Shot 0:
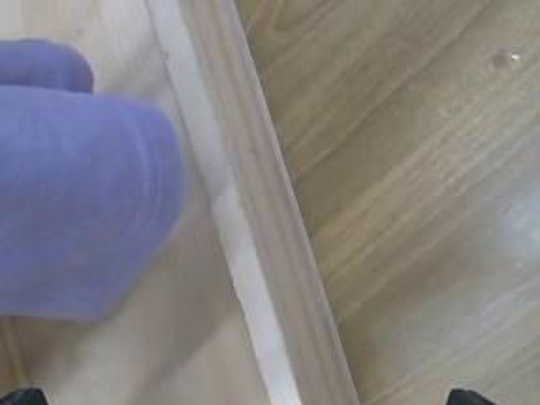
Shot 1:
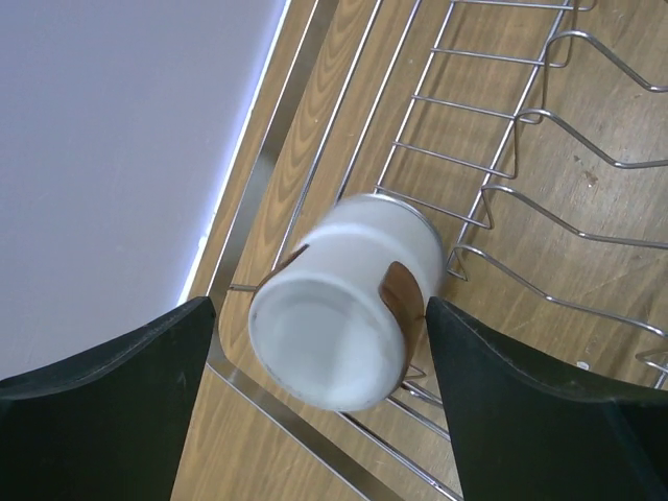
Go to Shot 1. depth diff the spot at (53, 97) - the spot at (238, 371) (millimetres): -88
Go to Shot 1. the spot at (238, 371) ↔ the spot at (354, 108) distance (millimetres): 227
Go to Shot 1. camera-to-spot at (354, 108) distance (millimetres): 301
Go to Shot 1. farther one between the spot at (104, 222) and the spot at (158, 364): spot at (104, 222)
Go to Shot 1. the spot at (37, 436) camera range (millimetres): 63
